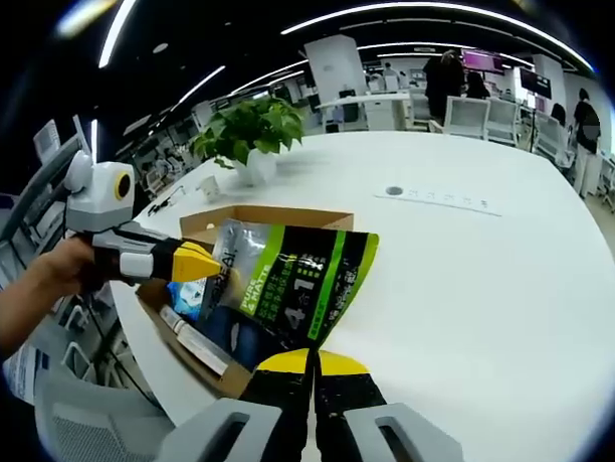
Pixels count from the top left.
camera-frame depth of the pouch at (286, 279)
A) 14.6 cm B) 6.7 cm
A) 14.6 cm
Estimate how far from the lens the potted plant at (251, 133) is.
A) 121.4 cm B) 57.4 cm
B) 57.4 cm
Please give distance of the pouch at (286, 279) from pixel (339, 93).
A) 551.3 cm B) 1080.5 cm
A) 551.3 cm
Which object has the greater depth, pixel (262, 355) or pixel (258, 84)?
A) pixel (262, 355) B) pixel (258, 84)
B) pixel (258, 84)
